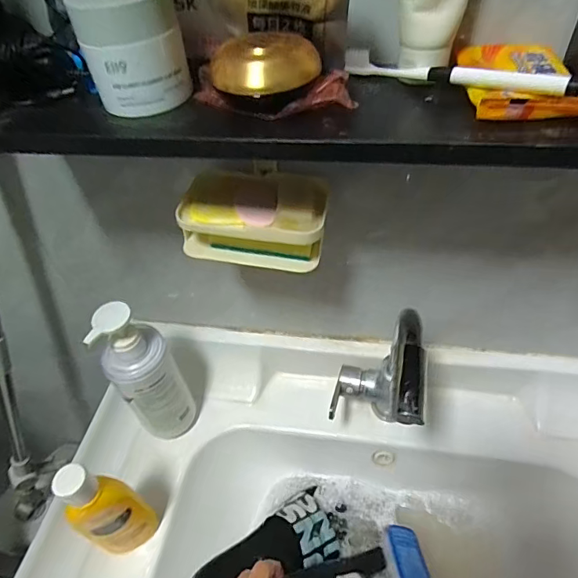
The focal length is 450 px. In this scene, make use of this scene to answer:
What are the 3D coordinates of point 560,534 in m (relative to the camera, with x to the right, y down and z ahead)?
(0.341, 0.309, 0.560)

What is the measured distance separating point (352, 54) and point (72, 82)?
22.5 centimetres

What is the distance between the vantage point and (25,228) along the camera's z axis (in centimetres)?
59.3

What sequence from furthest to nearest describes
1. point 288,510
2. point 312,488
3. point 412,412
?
point 312,488 → point 288,510 → point 412,412

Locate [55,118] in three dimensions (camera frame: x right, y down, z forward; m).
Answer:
(-0.183, -0.134, 0.349)

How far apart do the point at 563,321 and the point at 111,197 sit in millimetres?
613

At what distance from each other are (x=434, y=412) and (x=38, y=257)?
1.983ft

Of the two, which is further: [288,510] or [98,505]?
[288,510]

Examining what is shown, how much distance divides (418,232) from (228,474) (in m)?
0.441

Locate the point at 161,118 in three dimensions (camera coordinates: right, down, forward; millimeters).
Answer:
(-96, -128, 334)

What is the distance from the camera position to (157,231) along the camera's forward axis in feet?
1.815

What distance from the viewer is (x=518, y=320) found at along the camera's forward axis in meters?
0.632

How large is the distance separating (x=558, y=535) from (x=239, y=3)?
684 millimetres

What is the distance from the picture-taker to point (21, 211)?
0.567m

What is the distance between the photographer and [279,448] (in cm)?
68.6

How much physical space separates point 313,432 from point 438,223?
34.0 cm

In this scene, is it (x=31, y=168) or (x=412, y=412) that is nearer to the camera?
(x=412, y=412)

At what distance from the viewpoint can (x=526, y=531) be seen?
585mm

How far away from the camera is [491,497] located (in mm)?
627

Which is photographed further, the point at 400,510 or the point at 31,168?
the point at 400,510

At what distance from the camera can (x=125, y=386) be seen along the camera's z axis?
0.524m

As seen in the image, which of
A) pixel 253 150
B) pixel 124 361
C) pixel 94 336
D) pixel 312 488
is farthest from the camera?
pixel 312 488

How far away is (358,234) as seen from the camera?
497 millimetres
